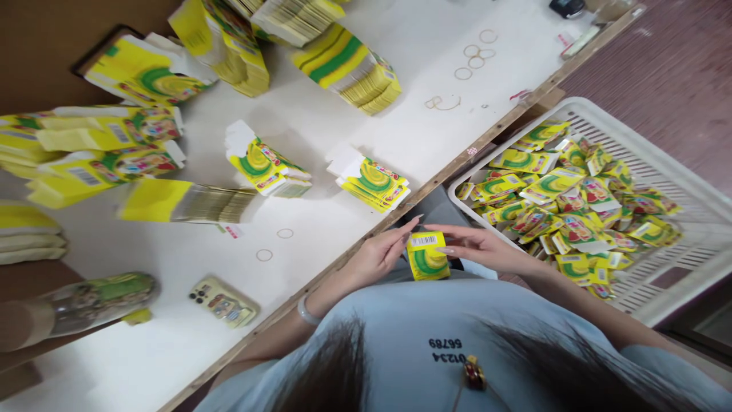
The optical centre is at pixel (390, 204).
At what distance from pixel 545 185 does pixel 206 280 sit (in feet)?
2.621

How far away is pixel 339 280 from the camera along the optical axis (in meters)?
0.255

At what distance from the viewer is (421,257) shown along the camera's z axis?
0.847 feet

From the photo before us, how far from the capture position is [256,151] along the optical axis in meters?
0.317

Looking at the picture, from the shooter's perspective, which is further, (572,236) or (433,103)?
(572,236)

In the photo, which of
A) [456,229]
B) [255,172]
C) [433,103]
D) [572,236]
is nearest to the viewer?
[456,229]

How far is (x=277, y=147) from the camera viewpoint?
1.258 ft

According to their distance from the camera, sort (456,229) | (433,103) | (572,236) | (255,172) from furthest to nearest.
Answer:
(572,236)
(433,103)
(255,172)
(456,229)

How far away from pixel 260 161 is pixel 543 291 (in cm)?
50.4

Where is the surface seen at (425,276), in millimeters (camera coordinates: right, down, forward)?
(50, 136, 259)

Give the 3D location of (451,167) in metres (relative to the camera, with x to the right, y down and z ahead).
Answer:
(0.114, -0.092, 0.344)

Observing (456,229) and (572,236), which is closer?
(456,229)

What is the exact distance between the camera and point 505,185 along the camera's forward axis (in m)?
0.436

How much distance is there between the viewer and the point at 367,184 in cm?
34.8

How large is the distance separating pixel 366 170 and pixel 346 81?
202 mm

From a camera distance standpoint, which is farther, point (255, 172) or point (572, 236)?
point (572, 236)

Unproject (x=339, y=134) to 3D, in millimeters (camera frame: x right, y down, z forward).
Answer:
(-106, -190, 374)

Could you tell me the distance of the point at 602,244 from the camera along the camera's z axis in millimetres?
413

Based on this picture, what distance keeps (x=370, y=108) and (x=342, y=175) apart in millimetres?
175

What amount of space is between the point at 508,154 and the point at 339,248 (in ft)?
1.604

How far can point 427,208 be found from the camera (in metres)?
0.398

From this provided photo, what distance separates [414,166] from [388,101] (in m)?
0.172

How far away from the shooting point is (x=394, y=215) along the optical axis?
1.142 ft
